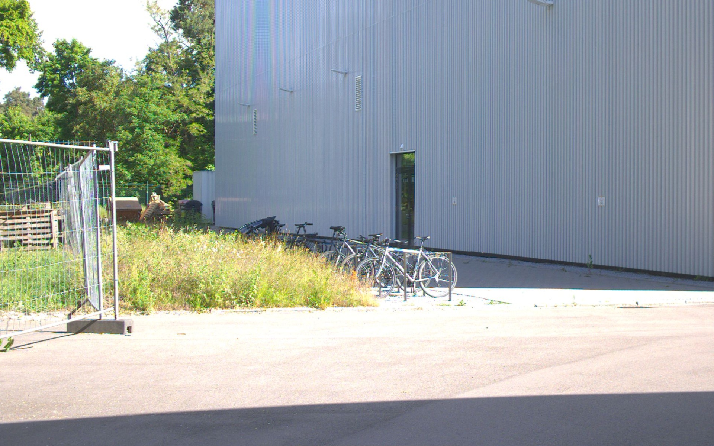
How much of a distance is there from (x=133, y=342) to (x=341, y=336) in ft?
7.30

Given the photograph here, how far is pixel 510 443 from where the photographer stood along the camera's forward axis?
7.86 m

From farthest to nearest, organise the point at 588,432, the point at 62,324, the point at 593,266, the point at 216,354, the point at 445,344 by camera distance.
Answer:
the point at 593,266
the point at 62,324
the point at 445,344
the point at 216,354
the point at 588,432

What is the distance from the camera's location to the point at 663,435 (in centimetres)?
826

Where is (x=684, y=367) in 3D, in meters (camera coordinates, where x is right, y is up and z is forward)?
(2.96, -1.33, 11.46)

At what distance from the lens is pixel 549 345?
12891mm

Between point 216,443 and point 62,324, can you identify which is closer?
point 216,443

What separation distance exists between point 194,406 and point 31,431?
48.9 inches

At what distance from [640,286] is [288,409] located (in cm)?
1494

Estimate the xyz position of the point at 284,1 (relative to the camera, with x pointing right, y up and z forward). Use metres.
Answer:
(-3.03, 9.35, 55.31)

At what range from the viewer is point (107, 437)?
318 inches

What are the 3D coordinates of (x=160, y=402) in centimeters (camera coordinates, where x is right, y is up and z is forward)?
(-143, -135, 937)

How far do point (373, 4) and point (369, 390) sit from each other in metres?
34.3

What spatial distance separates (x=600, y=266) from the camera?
2629 centimetres

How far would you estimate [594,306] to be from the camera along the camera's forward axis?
1910 centimetres

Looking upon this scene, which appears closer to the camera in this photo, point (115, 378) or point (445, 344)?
point (115, 378)

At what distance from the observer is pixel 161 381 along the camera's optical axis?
10.2 m

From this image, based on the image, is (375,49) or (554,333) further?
(375,49)

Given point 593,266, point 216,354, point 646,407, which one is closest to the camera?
point 646,407

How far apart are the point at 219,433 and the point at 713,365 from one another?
5.49 m

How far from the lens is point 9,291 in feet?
56.7

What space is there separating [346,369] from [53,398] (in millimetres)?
2621

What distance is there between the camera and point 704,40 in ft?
77.3
